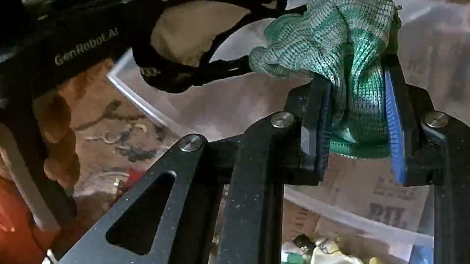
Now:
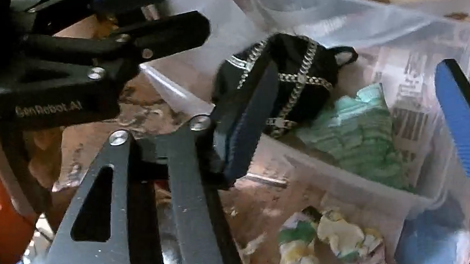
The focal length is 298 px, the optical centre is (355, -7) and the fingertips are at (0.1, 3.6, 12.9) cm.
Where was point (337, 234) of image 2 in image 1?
out of view
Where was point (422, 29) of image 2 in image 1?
[424, 16]
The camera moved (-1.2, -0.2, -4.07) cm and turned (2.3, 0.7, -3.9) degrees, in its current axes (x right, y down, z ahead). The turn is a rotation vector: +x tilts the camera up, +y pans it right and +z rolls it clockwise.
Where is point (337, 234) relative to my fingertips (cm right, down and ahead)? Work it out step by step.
Same point in image 1: out of view, so can't triangulate
Depth by eye ≈ 14.6 cm
Right of the camera ≈ -1.1 cm
Down from the camera ≈ 15.7 cm
Offset = (right, down, depth) − fingertips = (-1.1, 15.7, 14.6) − (0.1, 3.6, 12.9) = (-1.2, 12.1, 1.7) cm
If I closed now, would that point be between the fingertips? no
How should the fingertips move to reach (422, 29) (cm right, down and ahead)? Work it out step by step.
Same point in image 1: (424, 16)
Lens distortion: small
Corrected for the turn = (424, 16) rotated by (-2.3, -0.7, 3.9) degrees = (418, 33)
Shift in x = 418 − 422 = -4 px, too small to triangulate
Depth by eye ≈ 26.8 cm
Right of the camera ≈ 6.2 cm
Down from the camera ≈ 3.4 cm
Offset = (right, down, depth) − fingertips = (6.2, 3.4, 26.8) − (0.1, 3.6, 12.9) = (6.1, -0.2, 13.9) cm
If I closed now, would that point be between the fingertips? no
